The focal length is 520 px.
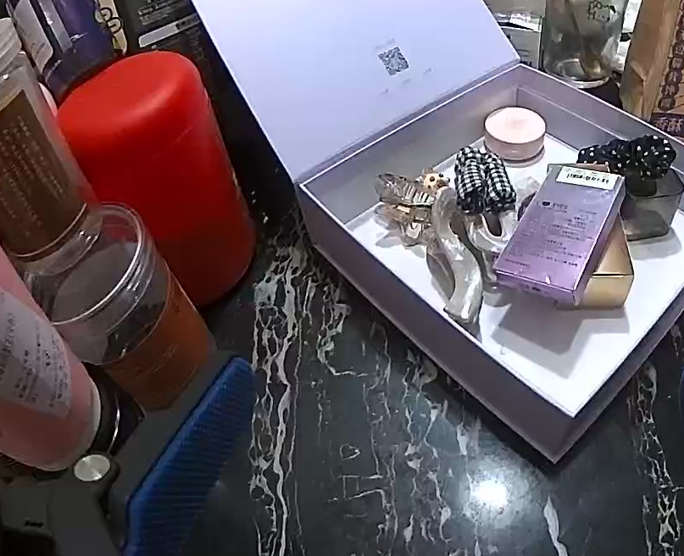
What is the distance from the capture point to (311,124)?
0.34 m

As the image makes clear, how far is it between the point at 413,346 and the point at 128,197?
7.42 inches

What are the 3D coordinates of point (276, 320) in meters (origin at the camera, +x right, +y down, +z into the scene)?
(-0.044, 0.029, 0.345)

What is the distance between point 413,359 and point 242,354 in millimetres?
109

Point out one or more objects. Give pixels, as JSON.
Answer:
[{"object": "box", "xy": [531, 380]}]

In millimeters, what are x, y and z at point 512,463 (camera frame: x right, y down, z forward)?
(86, 102, 258)

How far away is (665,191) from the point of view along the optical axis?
0.29 meters

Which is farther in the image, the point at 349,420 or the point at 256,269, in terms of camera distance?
the point at 256,269

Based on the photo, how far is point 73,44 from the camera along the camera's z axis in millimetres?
280

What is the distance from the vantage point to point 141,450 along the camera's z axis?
0.09 meters

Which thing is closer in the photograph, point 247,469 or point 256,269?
point 247,469

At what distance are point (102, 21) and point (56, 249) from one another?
16.3cm

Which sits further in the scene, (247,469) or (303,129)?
(303,129)

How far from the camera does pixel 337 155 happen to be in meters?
0.34

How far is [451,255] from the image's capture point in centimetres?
30.4

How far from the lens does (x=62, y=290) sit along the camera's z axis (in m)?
0.23

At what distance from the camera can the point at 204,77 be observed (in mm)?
377

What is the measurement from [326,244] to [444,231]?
82mm
